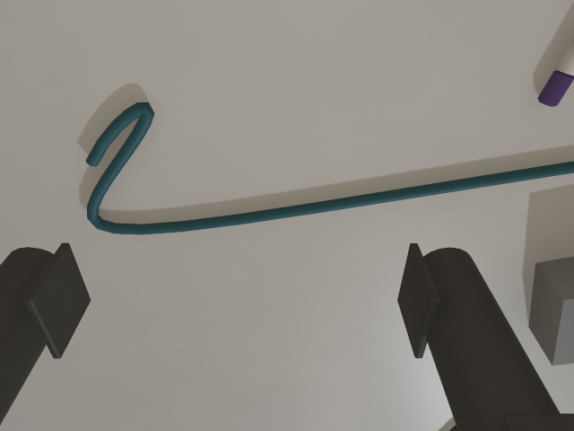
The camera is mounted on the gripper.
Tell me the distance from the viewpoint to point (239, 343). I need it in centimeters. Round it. 26
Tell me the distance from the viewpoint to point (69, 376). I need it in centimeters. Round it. 28
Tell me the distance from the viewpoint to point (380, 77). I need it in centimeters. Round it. 17
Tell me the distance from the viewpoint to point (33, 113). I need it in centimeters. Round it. 18
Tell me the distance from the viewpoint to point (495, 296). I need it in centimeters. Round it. 24
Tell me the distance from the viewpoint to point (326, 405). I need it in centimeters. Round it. 30
